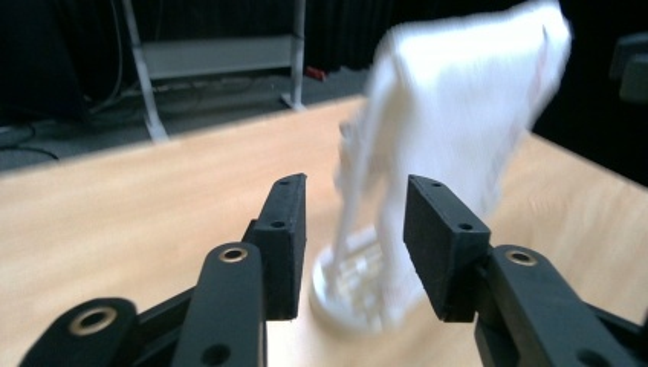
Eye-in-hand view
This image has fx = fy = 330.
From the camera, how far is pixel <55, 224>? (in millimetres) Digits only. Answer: 289
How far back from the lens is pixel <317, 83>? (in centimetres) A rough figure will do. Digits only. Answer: 225
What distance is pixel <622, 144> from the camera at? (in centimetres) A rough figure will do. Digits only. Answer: 96
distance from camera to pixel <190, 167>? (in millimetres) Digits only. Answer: 370
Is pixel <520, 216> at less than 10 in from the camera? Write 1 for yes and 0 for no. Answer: 0
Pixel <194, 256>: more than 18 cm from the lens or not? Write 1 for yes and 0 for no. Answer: 1
